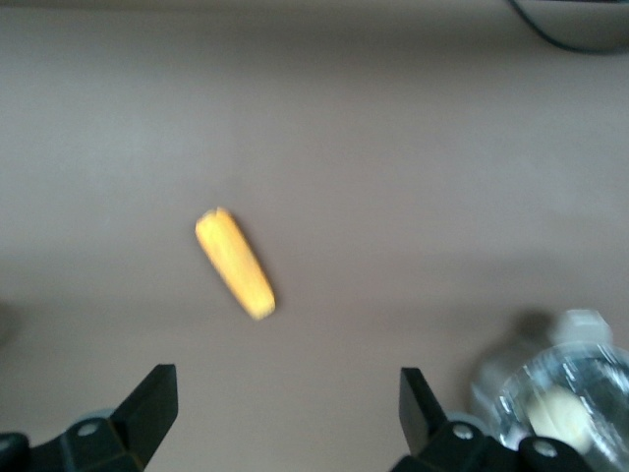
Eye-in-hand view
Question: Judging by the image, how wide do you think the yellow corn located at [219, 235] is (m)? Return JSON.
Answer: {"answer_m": 0.051}

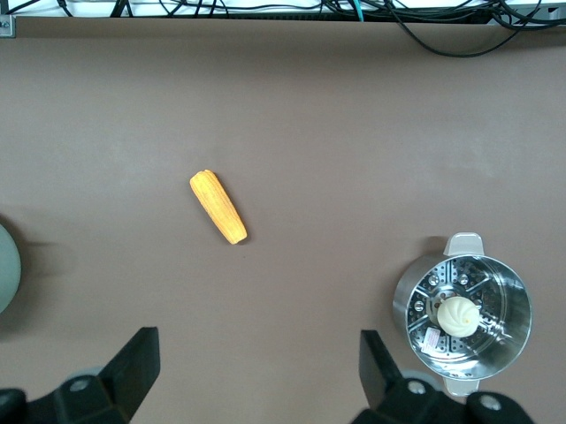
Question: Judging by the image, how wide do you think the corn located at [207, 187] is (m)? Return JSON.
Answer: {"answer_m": 0.047}

